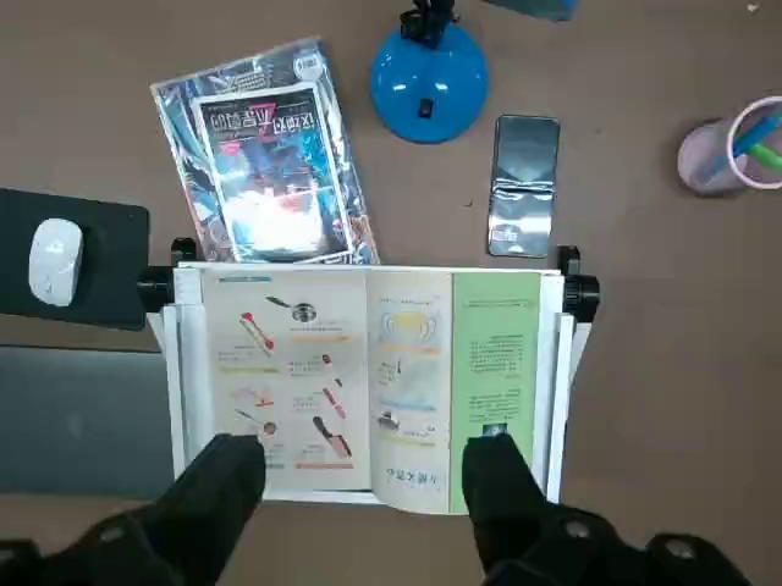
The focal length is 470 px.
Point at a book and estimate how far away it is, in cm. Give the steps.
Position in the image: (362, 372)
Endpoints: (211, 384), (534, 394)
Size in the image = sqrt((534 - 211)**2 + (394 - 384)**2) = 323 px
Actual size ~ 33.5 cm
Distance = focal length * actual size / size in the image = 470 * 33.5 / 323 = 48.7 cm
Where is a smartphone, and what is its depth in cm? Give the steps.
Position in the image: (526, 139)
Endpoints: (517, 256), (529, 116)
Size in the image = sqrt((529 - 517)**2 + (256 - 116)**2) = 141 px
Actual size ~ 16.8 cm
Distance = focal length * actual size / size in the image = 470 * 16.8 / 141 = 56.0 cm
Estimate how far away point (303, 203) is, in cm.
57.3
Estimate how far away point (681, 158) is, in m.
0.562
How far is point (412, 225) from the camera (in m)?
0.591
